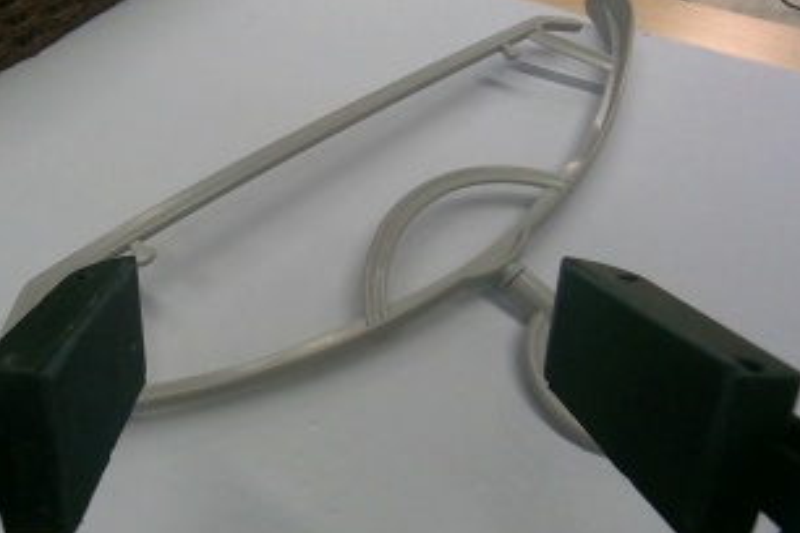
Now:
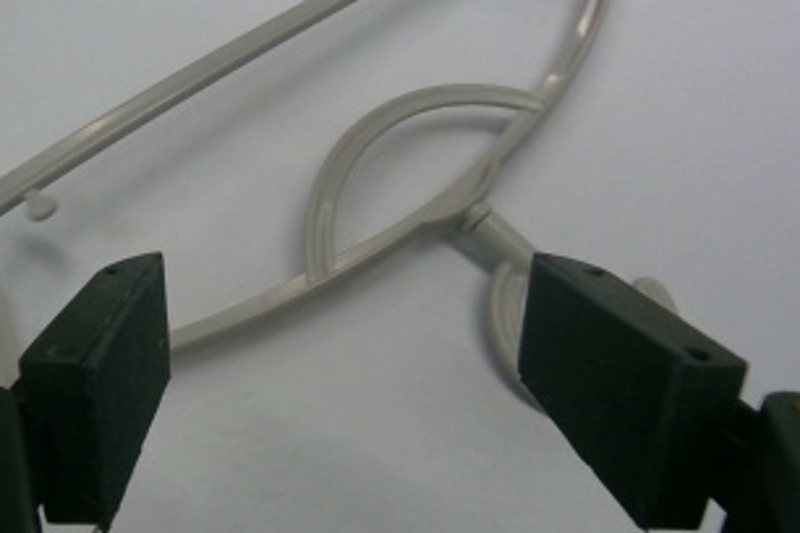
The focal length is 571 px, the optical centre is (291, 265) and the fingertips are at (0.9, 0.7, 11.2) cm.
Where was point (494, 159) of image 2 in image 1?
[525, 227]
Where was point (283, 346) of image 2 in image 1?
[343, 379]
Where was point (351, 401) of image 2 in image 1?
[404, 429]
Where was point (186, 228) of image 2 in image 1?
[258, 281]
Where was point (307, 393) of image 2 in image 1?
[364, 420]
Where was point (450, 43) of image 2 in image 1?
[483, 133]
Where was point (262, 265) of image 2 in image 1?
[323, 313]
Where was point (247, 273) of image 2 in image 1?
[310, 317]
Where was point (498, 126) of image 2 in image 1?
[527, 202]
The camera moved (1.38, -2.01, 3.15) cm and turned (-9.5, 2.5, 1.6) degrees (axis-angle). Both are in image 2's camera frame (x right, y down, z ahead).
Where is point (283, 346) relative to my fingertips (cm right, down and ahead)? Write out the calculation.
In image 1: (343, 379)
Lens distortion: small
With the camera's turn undone = (343, 379) rotated by (9.5, -2.5, -1.6) degrees = (319, 282)
Shift in y = 282 − 346 = -64 px
Pixels from centre = 282 − 265 = 17 px
Depth = (focal length × move down − pixels from centre × move ahead) / shift = (571 × (-2.01) − 17 × 3.15) / (-64) = (-1147.71 − 53.55) / (-64) = -1201.26 / (-64) = 18.8 cm
Right of the camera = (x − centre x) × depth / focal length = (283 − 291) × 18.8 / 571 = -0.3 cm
Down from the camera = (y − centre y) × depth / focal length = (346 − 265) × 18.8 / 571 = 2.7 cm
From the fingertips = (right, down, depth) − fingertips = (-0.3, 2.7, 18.8) − (0.9, 0.7, 11.2) = (-1.2, 2.0, 7.6) cm
If I closed now, would that point be between the fingertips? no
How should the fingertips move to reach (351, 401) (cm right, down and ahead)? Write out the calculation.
In image 1: (404, 429)
Lens distortion: small
With the camera's turn undone = (404, 429) rotated by (9.5, -2.5, -1.6) degrees = (378, 327)
Shift in y = 327 − 401 = -74 px
Pixels from centre = 327 − 265 = 62 px
Depth = (focal length × move down − pixels from centre × move ahead) / shift = (571 × (-2.01) − 62 × 3.15) / (-74) = (-1147.71 − 195.3) / (-74) = -1343.01 / (-74) = 18.1 cm
Right of the camera = (x − centre x) × depth / focal length = (351 − 291) × 18.1 / 571 = 1.9 cm
Down from the camera = (y − centre y) × depth / focal length = (401 − 265) × 18.1 / 571 = 4.3 cm
From the fingertips = (right, down, depth) − fingertips = (1.9, 4.3, 18.1) − (0.9, 0.7, 11.2) = (1.0, 3.6, 6.9) cm
If I closed now, would that point be between the fingertips? no
